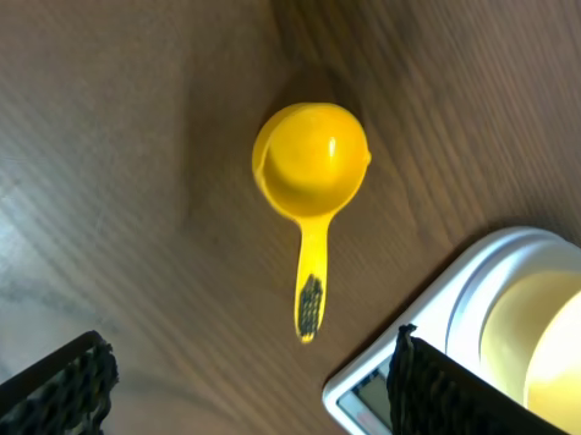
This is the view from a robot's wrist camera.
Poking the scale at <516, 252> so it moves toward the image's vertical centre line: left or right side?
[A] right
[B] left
A

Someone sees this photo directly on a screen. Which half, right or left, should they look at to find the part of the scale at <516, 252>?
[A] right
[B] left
A

